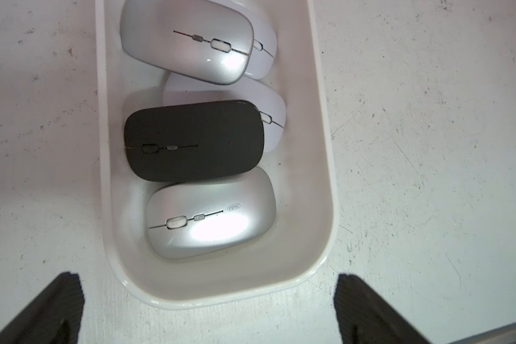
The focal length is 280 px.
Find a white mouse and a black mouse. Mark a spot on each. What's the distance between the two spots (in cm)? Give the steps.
White mouse: pixel (184, 90), depth ≈ 23.9 cm
Black mouse: pixel (192, 141), depth ≈ 21.8 cm
Gap in the image plane ≈ 4.1 cm
Depth gap = 23.9 - 21.8 = 2.1 cm
Total distance = √(gap in the image plane² + depth gap²) = √(4.1² + 2.1²) = 4.6 cm
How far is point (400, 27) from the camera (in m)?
0.321
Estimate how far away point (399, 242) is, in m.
0.285
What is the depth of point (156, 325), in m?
0.230
